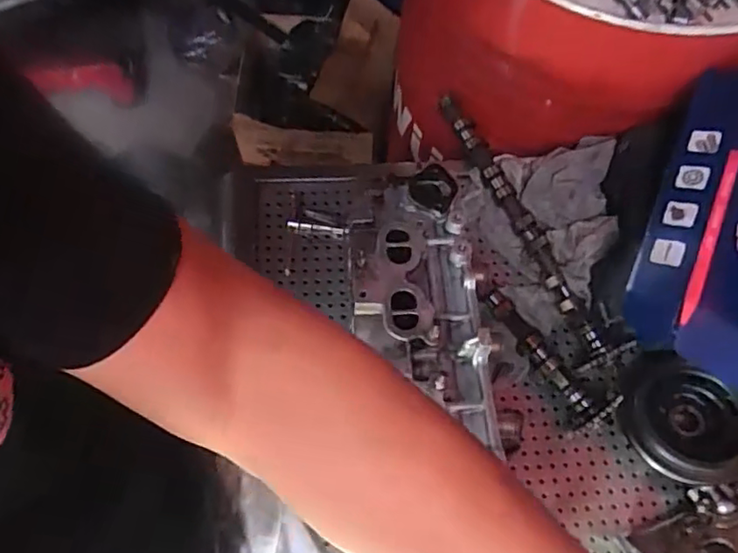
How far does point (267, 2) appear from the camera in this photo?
1.496 metres

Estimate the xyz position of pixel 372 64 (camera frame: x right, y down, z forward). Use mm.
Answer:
(9, -496, 1377)

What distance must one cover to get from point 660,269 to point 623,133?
284 mm

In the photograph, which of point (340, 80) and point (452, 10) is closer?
point (452, 10)

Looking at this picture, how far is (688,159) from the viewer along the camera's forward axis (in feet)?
2.104

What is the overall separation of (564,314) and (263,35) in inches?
45.37

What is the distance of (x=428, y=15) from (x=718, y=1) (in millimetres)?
344

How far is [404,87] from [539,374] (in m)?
0.533

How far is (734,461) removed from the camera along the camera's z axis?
0.622 m

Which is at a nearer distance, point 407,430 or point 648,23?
point 407,430

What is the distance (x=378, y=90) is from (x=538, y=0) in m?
0.756

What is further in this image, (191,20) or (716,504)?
(191,20)

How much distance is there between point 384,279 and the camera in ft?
1.921

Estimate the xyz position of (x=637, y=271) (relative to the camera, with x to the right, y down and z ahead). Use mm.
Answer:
(281, -5, 615)

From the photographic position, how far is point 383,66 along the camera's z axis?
4.485ft

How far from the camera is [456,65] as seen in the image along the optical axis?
835 mm

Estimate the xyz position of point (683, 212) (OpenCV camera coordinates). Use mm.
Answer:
(331, -68, 619)

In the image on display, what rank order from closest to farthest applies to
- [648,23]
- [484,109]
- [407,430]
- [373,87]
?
[407,430]
[648,23]
[484,109]
[373,87]

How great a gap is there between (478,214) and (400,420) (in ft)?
1.924

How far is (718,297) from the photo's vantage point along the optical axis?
73.0cm

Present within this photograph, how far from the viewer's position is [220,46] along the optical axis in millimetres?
1623

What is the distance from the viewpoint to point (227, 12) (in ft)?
5.144

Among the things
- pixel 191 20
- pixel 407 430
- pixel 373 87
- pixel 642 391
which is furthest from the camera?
pixel 191 20
